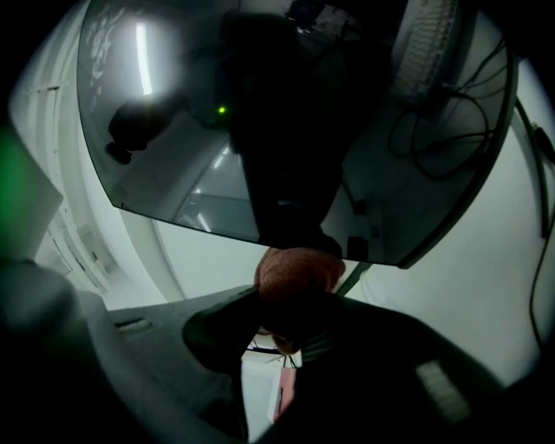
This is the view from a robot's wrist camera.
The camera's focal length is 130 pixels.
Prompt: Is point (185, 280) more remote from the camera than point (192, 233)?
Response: yep

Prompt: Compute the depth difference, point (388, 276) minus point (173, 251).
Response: -45.7 cm

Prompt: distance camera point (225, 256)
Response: 61.9 cm

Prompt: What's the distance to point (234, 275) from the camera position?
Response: 68.2 cm

